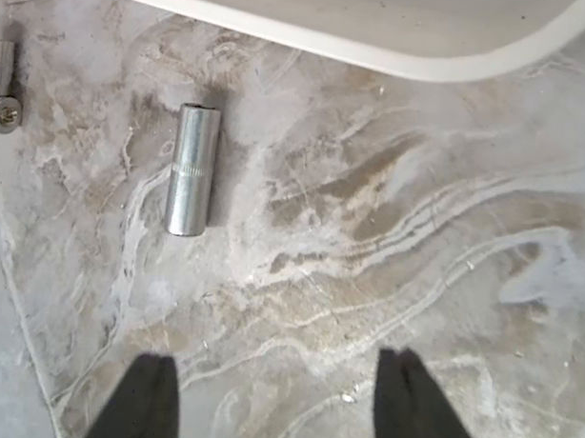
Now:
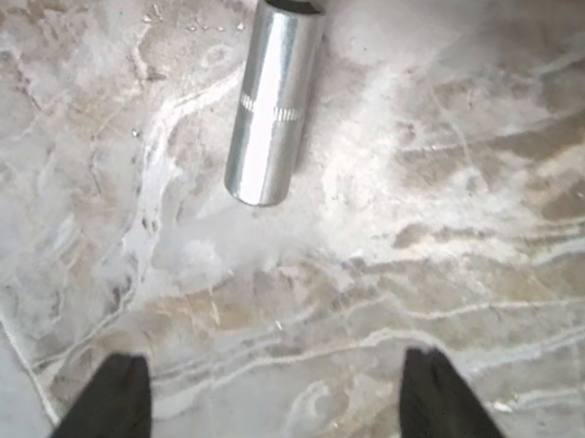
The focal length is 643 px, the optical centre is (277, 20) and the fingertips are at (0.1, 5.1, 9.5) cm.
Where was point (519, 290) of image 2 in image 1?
[347, 297]
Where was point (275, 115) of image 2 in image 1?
[191, 172]
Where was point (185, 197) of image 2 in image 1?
[149, 249]
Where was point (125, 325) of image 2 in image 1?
[110, 356]
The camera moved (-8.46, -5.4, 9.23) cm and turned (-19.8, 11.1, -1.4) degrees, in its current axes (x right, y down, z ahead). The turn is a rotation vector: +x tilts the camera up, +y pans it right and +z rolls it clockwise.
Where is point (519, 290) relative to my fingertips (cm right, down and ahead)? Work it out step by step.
In image 1: (347, 297)
Lens distortion: small
With the camera's turn undone = (347, 297) rotated by (19.8, -11.1, 1.4) degrees = (217, 59)
Shift in x = 217 − 519 = -302 px
Pixels from centre = 217 − 277 = -60 px
Depth = (focal length × move right − pixels from centre × move ahead) / shift = (643 × (-8.46) − (-60) × 9.23) / (-302) = (-5439.78 − (-553.8)) / (-302) = -4885.98 / (-302) = 16.2 cm
Right of the camera ≈ 6.1 cm
Down from the camera ≈ 6.4 cm
Offset = (right, down, depth) − fingertips = (6.1, 6.4, 16.2) − (0.1, 5.1, 9.5) = (6.0, 1.3, 6.7) cm
Is that point where the fingertips would close? no
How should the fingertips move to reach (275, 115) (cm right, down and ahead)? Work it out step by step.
In image 1: (191, 172)
Lens distortion: small
With the camera's turn undone = (191, 172) rotated by (19.8, -11.1, 1.4) degrees = (60, -56)
Shift in x = 60 − 275 = -215 px
Pixels from centre = 60 − 277 = -217 px
Depth = (focal length × move right − pixels from centre × move ahead) / shift = (643 × (-8.46) − (-217) × 9.23) / (-215) = (-5439.78 − (-2002.91)) / (-215) = -3436.87 / (-215) = 16.0 cm
Right of the camera ≈ 0.0 cm
Down from the camera ≈ 2.2 cm
Offset = (right, down, depth) − fingertips = (0.0, 2.2, 16.0) − (0.1, 5.1, 9.5) = (-0.1, -2.9, 6.5) cm
Is that point where the fingertips would close? no
